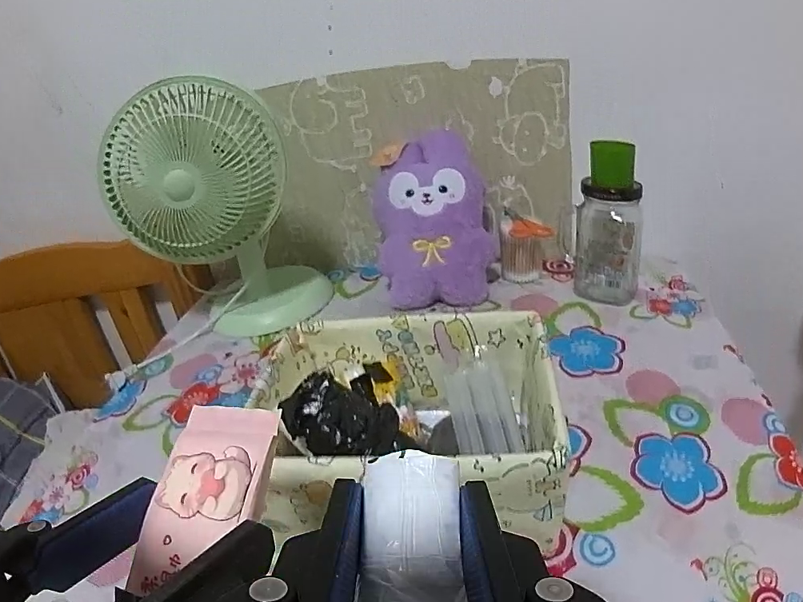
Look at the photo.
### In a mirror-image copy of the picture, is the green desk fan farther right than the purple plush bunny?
Yes.

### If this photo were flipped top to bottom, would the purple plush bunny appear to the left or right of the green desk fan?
Right.

